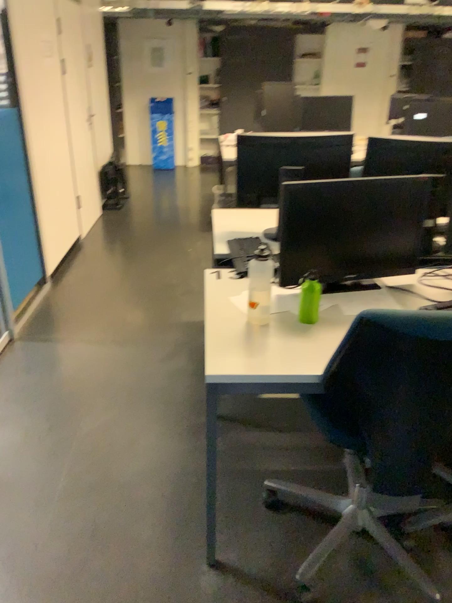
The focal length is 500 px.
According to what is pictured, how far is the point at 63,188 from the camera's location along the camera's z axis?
13.7 feet

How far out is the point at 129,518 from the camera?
5.90 feet

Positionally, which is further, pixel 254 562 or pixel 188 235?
pixel 188 235

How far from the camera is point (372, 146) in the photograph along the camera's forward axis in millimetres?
2334

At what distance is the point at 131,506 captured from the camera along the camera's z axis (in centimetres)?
185

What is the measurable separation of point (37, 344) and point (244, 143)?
166cm

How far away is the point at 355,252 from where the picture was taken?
6.11 feet

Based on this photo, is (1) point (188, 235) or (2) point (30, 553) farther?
(1) point (188, 235)

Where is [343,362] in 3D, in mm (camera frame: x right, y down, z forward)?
(287, 164, 1209)

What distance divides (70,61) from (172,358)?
124 inches

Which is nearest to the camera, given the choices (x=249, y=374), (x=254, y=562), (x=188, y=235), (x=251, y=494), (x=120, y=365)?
(x=249, y=374)

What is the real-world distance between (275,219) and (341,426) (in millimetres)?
1201

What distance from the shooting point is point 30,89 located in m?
3.38

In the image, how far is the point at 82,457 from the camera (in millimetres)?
2084

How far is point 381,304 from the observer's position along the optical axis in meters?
1.84

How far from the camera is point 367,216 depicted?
71.5 inches

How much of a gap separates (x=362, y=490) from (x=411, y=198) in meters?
1.04

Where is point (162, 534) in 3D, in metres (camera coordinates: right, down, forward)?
(-0.22, 0.83, 1.74)

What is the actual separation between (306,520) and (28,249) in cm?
246

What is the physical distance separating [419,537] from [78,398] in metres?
1.61

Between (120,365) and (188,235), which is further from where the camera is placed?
(188,235)

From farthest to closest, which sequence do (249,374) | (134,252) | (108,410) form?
(134,252)
(108,410)
(249,374)

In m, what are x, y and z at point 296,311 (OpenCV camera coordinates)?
(0.23, 0.05, 1.61)
